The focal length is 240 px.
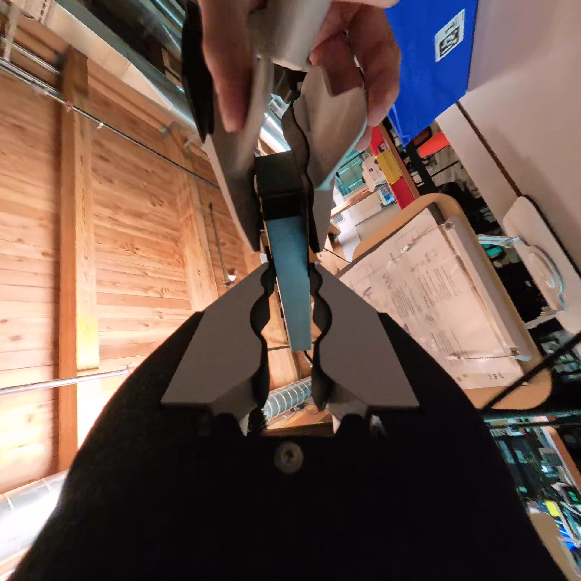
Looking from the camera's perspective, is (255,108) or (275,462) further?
(255,108)

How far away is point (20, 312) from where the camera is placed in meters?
1.858

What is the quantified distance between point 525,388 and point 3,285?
2.902 m

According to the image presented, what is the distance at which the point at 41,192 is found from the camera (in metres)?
2.276

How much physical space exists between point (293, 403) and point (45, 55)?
15.876 feet

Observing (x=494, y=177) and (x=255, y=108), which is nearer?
(x=255, y=108)

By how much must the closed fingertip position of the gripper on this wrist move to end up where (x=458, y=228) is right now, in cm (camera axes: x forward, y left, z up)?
(20.2, -24.5, 7.6)

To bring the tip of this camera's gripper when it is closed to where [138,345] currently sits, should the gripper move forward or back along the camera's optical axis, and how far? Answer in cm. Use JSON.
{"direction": "forward", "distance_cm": 229.8}

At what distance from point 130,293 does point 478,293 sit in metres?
2.980

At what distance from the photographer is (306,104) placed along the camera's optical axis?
0.479 ft

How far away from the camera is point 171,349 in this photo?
3.12 inches

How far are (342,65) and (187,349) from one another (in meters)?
0.177

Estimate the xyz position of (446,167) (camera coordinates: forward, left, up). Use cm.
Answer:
(358.2, -228.8, 180.8)

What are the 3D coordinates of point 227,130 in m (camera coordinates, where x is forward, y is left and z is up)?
(0.117, 0.030, 0.077)

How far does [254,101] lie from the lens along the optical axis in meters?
0.102

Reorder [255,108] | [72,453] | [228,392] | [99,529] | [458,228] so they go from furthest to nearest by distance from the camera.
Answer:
[72,453], [458,228], [255,108], [228,392], [99,529]

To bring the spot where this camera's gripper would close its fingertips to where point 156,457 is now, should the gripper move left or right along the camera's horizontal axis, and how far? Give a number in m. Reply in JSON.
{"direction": "left", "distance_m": 0.029}

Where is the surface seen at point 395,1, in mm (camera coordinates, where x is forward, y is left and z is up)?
(113, -48, 133)

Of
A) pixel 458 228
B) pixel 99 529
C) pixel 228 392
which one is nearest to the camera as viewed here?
pixel 99 529

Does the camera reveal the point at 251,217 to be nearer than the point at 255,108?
No

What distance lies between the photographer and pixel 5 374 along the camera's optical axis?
168.7cm

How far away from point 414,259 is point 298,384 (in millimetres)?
2846

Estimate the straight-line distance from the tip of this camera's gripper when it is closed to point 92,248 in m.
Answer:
2.631

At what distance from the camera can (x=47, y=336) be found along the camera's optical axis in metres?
1.935

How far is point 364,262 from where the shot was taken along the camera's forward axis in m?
0.527

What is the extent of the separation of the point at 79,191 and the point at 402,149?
9.128 feet

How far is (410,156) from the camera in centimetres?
174.3
